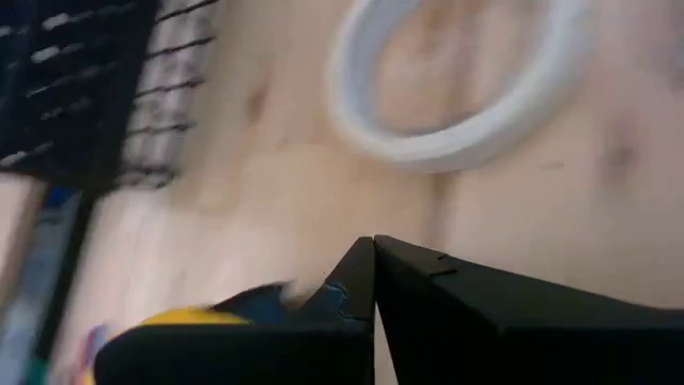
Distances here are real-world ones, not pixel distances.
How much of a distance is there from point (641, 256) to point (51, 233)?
469mm

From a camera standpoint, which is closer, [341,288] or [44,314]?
[341,288]

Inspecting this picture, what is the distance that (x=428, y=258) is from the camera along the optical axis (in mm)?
82

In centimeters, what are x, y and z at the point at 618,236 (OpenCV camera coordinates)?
(8.2, 1.2, 10.3)

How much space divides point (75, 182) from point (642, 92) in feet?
1.107

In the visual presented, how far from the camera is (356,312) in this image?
62mm

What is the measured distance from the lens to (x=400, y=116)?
6.13 inches

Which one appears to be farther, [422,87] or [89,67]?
[89,67]

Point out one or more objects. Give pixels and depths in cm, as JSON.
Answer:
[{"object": "white tape roll", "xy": [460, 86], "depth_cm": 14.2}]

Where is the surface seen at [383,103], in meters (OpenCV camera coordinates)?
(0.018, -0.044, 0.163)

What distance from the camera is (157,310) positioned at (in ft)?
0.765

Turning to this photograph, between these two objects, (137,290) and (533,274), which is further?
(137,290)

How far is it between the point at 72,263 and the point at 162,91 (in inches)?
7.60

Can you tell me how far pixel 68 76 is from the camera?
0.840ft

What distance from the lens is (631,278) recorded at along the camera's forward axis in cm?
9.9

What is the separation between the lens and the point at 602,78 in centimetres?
11.4

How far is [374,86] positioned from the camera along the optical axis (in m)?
0.168

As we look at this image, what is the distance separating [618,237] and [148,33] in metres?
0.354
